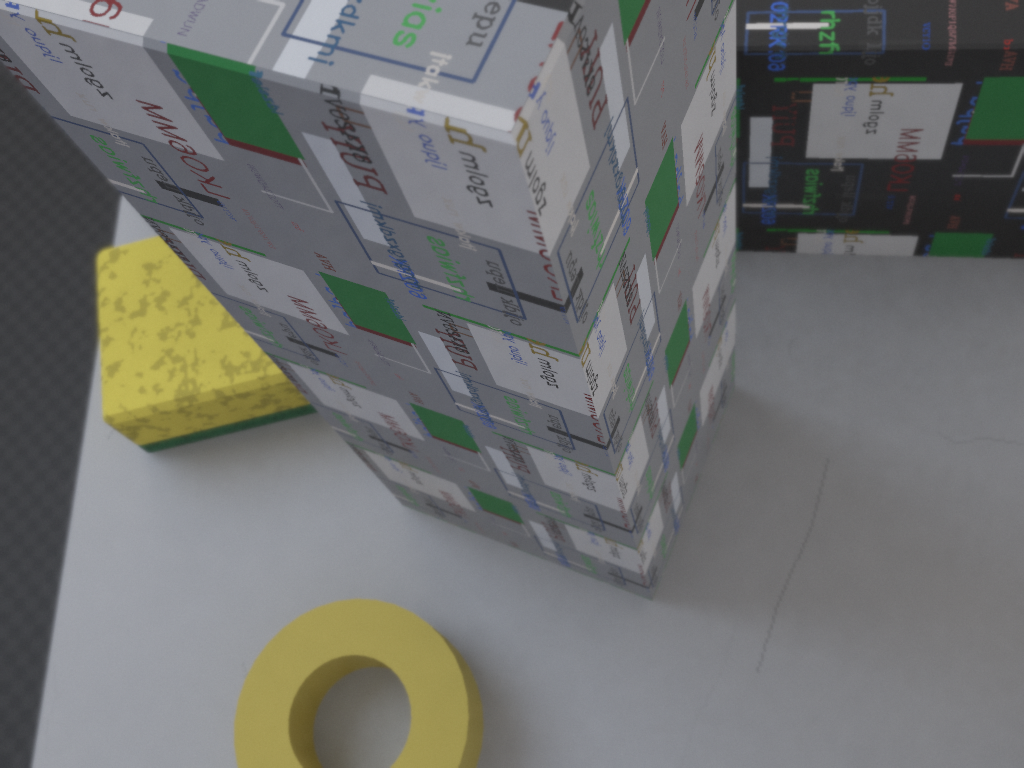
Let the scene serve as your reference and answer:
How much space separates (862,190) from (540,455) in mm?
137

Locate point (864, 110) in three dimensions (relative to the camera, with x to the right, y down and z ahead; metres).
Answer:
(0.083, -0.064, 0.270)

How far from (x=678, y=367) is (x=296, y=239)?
0.10 meters

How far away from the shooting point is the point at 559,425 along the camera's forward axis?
19.3 cm

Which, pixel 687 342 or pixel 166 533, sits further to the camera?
pixel 166 533

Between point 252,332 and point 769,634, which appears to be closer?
point 252,332

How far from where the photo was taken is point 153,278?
34.0 cm

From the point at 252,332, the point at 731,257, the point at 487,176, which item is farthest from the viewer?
the point at 731,257

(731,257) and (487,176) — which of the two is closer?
(487,176)

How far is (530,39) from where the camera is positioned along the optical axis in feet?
0.38

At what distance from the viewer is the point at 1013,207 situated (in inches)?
11.79

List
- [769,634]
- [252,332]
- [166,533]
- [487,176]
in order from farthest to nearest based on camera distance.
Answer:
[166,533]
[769,634]
[252,332]
[487,176]

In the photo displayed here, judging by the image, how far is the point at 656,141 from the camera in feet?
0.53

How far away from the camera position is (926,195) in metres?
0.30

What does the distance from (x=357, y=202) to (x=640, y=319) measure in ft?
0.20

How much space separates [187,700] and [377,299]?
18.8cm

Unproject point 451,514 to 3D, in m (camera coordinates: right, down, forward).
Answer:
(-0.016, 0.035, 0.309)

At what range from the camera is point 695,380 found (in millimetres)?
258

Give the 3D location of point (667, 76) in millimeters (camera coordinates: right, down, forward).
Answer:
(21, -42, 157)

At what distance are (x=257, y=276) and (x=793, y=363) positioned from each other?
0.18 metres

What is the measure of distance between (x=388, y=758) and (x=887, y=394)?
0.545 feet

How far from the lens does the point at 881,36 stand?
0.25 meters

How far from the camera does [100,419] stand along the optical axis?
0.36 m
